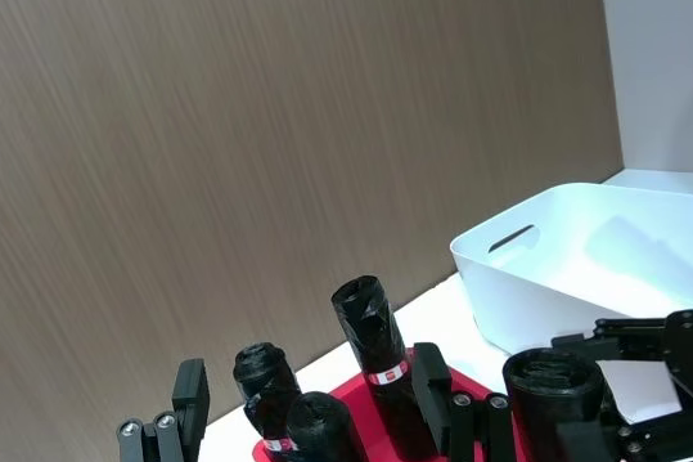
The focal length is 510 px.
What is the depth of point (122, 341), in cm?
52.4
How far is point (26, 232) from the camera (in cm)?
47.2
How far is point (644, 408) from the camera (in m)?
0.396
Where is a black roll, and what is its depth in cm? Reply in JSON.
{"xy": [322, 430], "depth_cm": 28.1}
